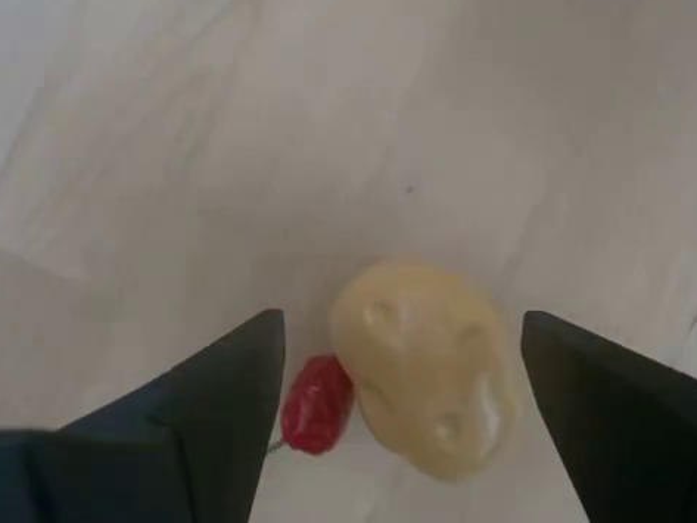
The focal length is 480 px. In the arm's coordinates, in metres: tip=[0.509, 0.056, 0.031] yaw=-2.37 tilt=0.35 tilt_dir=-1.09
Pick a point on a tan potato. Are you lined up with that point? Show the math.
Tan potato: pixel (428, 370)
Spot straight below the gripper: (392, 332)
Error right in the picture ≈ 0.009 m
Error up in the picture ≈ -0.009 m
Picture right, in the arm's axes = (cos(yaw), sin(yaw)) = (cos(-2.37), sin(-2.37)) = (-0.717, -0.697)
Picture up, in the arm's axes = (-sin(yaw), cos(yaw)) = (0.697, -0.717)
Move = error right × picture right + error up × picture up = 0.009 × (-0.717, -0.697) + (-0.009) × (0.697, -0.717) = (-0.013, 0.000) m
New position = tip + move = (0.509, 0.056) + (-0.013, 0.000) = (0.496, 0.056) m
Distance to move = √((-0.013)² + 0.000²) = 0.013 m
Lined up (within 0.02 m)? 0.013 < 0.02, so yes
